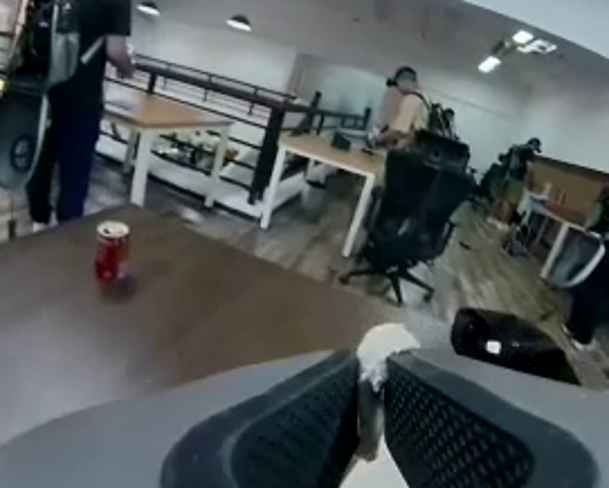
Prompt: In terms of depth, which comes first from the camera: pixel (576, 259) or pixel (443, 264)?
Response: Pixel (576, 259)

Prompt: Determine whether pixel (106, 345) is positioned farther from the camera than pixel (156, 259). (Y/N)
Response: N

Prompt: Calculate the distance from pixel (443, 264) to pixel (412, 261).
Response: 1.25 meters

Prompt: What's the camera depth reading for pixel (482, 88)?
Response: 4.33 meters

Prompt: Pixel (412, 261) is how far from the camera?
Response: 1.91 meters

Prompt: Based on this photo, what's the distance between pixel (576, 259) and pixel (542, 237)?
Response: 3.08 meters

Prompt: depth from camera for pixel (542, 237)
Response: 4.47 meters

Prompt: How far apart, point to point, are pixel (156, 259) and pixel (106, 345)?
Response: 0.24 meters

